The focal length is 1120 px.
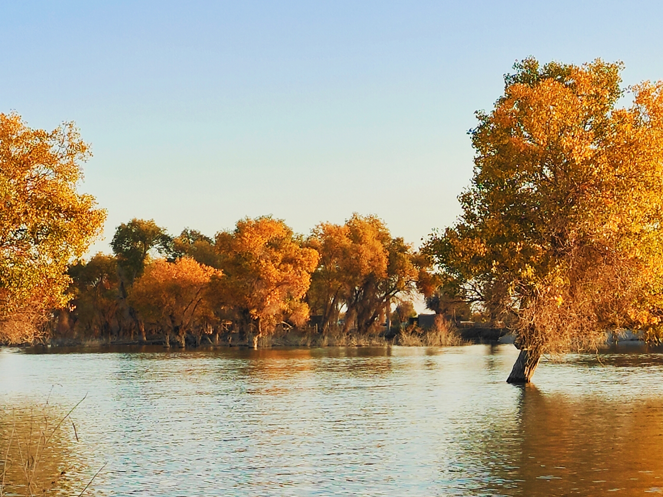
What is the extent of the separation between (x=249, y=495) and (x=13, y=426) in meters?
12.3

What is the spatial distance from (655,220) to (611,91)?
504cm

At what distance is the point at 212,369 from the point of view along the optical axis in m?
63.9

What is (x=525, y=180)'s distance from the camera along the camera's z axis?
131 feet

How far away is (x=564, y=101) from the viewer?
3890cm

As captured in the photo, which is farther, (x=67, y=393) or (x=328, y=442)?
(x=67, y=393)

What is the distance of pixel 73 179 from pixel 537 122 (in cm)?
1963

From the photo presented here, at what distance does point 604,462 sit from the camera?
2017 centimetres

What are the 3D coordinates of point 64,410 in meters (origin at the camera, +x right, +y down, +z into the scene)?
(-8.22, 4.98, 34.57)

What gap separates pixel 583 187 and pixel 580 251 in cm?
231

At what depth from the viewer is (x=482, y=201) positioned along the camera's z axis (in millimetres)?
41189

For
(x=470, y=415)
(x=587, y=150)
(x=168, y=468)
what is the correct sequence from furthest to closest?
(x=587, y=150) → (x=470, y=415) → (x=168, y=468)

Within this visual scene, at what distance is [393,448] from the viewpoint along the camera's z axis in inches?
928

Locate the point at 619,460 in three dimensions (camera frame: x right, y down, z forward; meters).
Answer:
(5.34, 3.92, 20.54)

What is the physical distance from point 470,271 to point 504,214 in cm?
253

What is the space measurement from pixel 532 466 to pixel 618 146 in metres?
20.8

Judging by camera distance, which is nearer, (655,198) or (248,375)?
(655,198)

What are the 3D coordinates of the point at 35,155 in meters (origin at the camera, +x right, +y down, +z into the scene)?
(-12.24, -3.82, 46.77)

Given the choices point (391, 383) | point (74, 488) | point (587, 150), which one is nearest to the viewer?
point (74, 488)

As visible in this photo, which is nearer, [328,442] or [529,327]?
[328,442]

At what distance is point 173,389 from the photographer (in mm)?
45702

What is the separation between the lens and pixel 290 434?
88.2 feet

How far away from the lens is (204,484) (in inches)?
743
